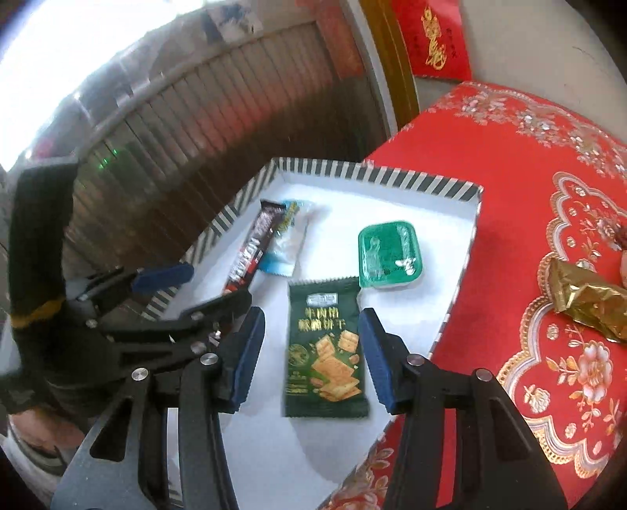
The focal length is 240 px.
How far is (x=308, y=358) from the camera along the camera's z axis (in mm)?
145

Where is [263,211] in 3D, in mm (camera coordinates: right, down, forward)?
(-43, -41, 212)

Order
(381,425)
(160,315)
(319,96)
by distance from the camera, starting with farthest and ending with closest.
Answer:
(319,96) → (160,315) → (381,425)

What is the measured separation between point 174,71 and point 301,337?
0.386m

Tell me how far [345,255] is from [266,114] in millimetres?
327

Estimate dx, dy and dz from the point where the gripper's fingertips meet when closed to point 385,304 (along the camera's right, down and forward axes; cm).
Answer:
(5.0, -0.4, 2.8)

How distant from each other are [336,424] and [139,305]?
400 mm

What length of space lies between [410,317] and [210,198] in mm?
366

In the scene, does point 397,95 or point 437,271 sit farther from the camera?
point 397,95

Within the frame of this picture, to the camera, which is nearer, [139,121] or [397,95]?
[139,121]

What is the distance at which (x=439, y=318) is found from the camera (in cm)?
13.5

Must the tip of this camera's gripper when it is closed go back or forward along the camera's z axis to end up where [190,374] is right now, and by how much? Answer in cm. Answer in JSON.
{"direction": "back", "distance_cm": 6.6}

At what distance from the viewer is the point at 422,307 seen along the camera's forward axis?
5.70 inches

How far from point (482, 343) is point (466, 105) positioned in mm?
376

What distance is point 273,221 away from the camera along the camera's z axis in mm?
203

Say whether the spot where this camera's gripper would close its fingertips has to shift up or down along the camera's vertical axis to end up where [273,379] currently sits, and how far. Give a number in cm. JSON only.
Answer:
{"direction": "down", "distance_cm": 4.9}

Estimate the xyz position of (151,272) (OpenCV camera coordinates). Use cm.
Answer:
(-12.7, 1.2, 16.2)

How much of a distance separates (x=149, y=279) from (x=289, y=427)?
15.0cm

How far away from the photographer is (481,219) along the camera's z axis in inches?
6.53

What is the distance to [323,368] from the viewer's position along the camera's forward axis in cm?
13.8

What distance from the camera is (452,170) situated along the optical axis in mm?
208

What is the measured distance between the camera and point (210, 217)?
39.9 centimetres

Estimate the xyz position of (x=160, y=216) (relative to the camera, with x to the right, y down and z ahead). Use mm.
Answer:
(-245, -66, 337)

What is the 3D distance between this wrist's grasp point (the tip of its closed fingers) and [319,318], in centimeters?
2.9

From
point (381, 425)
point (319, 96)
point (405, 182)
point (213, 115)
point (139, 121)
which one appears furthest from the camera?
point (319, 96)

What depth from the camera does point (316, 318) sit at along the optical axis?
0.519ft

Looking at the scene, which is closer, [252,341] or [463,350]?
[252,341]
